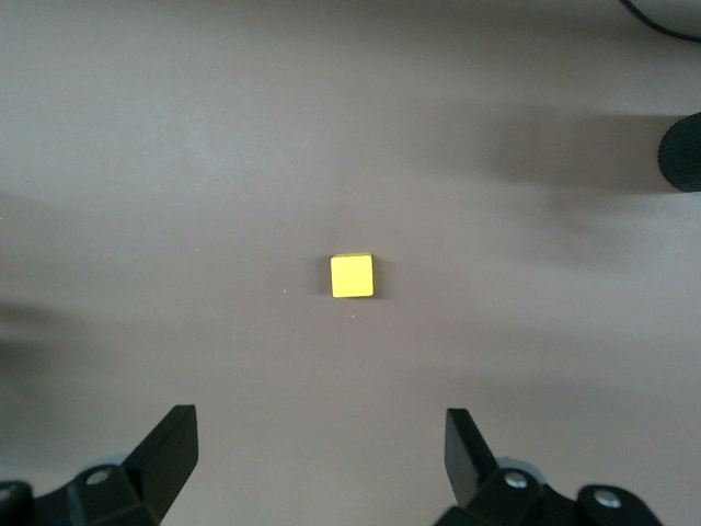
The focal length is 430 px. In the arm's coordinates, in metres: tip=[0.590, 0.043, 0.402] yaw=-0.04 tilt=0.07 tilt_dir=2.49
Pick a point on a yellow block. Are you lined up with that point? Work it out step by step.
Yellow block: at (352, 269)
Where the gripper would land: (358, 291)
Offset right in the picture ~ -0.007 m
Offset up in the picture ~ 0.028 m
Picture right, in the arm's axes = (cos(yaw), sin(yaw)) = (cos(-0.04), sin(-0.04)) = (0.999, -0.040)
Picture up, in the arm's axes = (-sin(yaw), cos(yaw)) = (0.040, 0.999)
Move = offset right * picture right + offset up * picture up = -0.007 * (0.999, -0.040) + 0.028 * (0.040, 0.999) = (-0.006, 0.028) m
Target = tip + move = (0.590, 0.043) + (-0.006, 0.028) = (0.584, 0.071) m
Length of the move = sqrt((-0.006)**2 + 0.028**2) = 0.029 m
Lined up (within 0.02 m)? 0.029 >= 0.02, so no
